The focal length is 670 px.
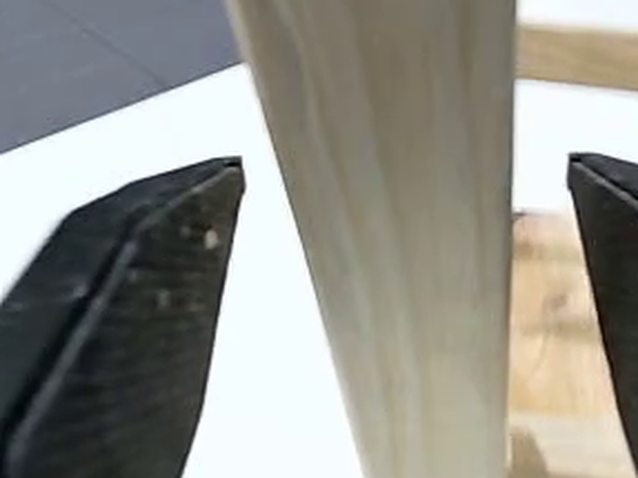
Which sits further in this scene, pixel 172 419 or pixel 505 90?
pixel 172 419

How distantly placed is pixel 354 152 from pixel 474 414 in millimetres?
48

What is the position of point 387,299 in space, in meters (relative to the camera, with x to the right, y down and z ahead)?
(0.009, 0.008, 0.087)

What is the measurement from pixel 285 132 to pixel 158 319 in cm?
2.8

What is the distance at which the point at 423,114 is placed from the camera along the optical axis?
71mm

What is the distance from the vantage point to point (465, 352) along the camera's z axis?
0.092 m

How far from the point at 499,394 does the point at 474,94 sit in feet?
0.167

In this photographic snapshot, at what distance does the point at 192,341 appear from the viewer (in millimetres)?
98

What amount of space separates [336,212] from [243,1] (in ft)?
0.086

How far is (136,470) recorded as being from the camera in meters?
0.083

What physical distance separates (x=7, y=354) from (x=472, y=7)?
0.178ft

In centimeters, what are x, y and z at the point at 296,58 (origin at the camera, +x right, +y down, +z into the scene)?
(-0.2, -1.9, 6.9)

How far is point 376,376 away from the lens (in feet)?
0.316

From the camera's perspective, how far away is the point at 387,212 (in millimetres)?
79

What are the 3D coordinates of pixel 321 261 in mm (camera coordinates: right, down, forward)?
(0, 3, 88)

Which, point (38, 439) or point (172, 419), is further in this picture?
point (172, 419)

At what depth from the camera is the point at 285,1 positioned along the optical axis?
0.215 ft

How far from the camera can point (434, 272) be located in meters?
0.084

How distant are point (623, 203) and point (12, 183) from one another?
35.8 cm

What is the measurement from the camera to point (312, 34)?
6.7 centimetres
